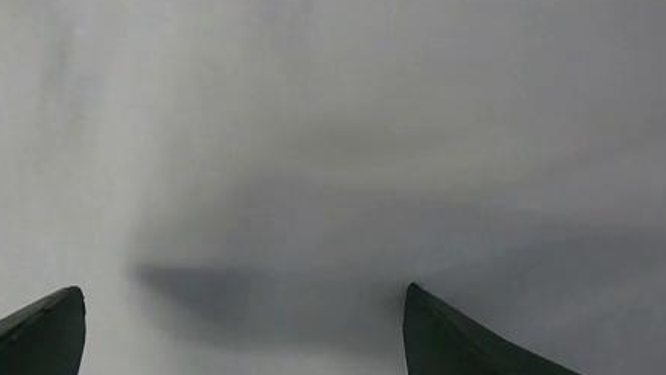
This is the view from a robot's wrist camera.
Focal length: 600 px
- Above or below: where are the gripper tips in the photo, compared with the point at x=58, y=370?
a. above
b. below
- a
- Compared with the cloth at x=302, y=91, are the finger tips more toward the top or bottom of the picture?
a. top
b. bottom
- b
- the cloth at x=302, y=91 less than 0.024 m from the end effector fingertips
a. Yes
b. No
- b
